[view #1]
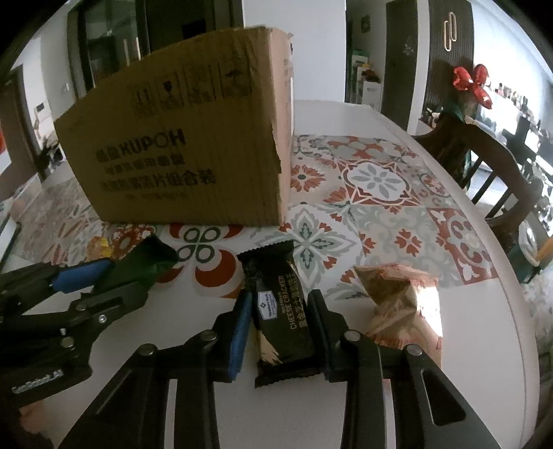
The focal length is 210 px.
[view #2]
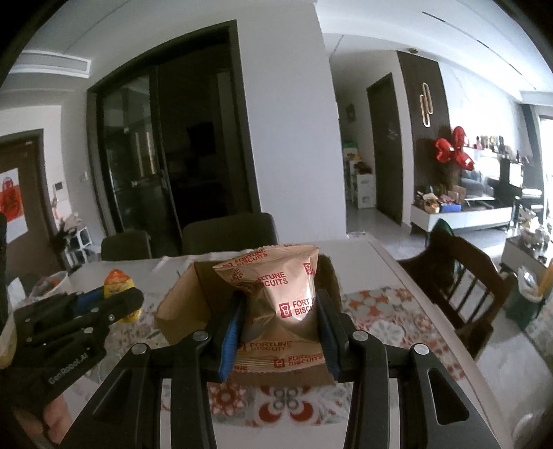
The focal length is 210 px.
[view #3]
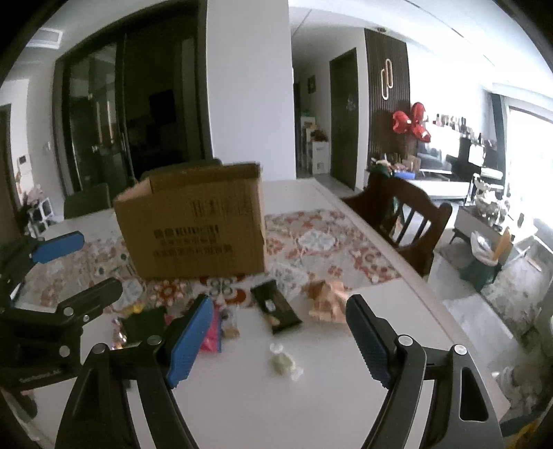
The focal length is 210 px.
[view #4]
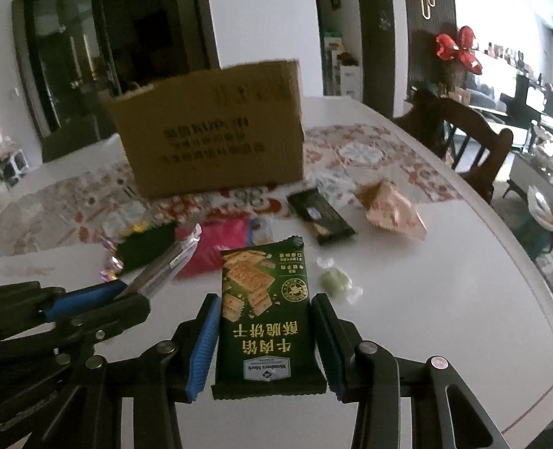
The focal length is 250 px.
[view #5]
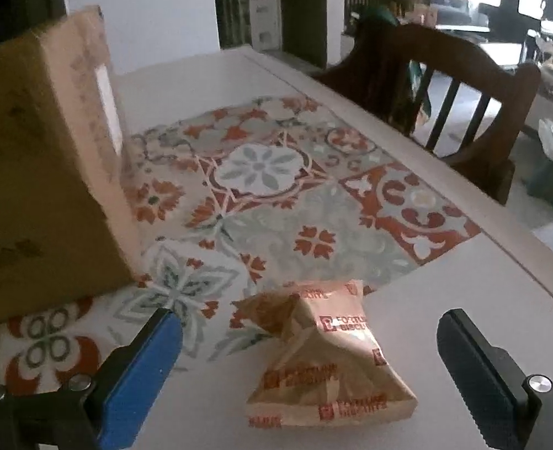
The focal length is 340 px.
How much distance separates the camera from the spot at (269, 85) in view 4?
23.6 centimeters
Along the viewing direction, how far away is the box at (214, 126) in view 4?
26.5 centimeters
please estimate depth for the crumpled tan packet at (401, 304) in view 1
8.6 centimeters
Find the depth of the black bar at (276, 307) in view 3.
26.5 centimeters
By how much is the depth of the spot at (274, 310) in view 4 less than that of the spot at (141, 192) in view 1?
4.9 centimeters
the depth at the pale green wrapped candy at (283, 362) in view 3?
19.7 centimeters
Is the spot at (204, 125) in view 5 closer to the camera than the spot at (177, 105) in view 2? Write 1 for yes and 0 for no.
1
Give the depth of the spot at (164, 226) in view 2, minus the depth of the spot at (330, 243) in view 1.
149.8 centimeters
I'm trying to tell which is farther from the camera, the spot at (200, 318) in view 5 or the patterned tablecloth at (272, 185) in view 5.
the patterned tablecloth at (272, 185) in view 5
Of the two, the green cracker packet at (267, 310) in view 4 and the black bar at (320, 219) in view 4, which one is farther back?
the black bar
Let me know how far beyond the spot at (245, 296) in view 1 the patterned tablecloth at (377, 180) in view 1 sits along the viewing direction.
11.7 centimeters
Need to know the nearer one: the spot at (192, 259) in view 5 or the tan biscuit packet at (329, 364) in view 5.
the tan biscuit packet at (329, 364) in view 5
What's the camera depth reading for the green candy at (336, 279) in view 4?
19.2 centimeters
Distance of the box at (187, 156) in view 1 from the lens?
13.1 centimeters
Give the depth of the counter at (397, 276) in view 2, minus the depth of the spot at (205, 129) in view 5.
13.7 centimeters
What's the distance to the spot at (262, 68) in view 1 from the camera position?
8.6 centimeters
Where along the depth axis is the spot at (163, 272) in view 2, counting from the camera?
66.4 centimeters
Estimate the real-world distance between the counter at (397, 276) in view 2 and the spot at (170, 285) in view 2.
64.3 centimeters
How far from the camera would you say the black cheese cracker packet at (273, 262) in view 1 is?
13.9 centimeters
